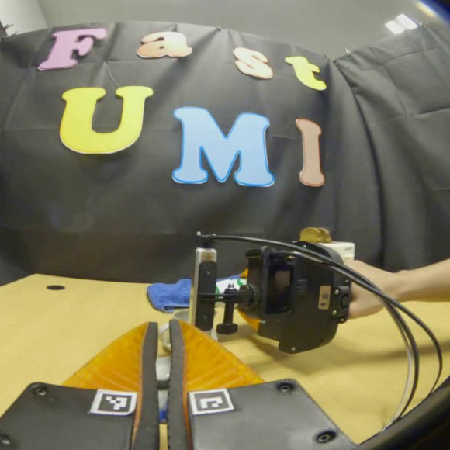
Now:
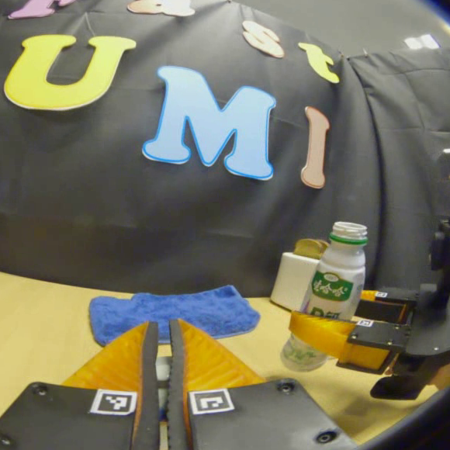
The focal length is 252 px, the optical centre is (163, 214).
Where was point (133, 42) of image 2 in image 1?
[151, 89]
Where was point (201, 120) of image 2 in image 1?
[212, 148]
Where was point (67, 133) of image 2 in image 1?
[116, 169]
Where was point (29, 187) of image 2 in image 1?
[94, 210]
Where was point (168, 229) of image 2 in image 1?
[199, 231]
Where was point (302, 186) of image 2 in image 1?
[303, 186]
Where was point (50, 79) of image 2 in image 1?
[94, 128]
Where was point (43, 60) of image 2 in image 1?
[85, 111]
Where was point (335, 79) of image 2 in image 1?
[322, 86]
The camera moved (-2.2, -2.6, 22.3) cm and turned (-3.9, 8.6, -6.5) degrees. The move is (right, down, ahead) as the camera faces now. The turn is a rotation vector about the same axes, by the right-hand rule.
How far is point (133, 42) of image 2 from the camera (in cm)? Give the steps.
In image 1: (151, 89)
Lens distortion: too large to triangulate
Depth ~ 56.5 cm
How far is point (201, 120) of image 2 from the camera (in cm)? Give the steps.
In image 1: (212, 148)
Lens distortion: too large to triangulate
Depth ~ 60.2 cm
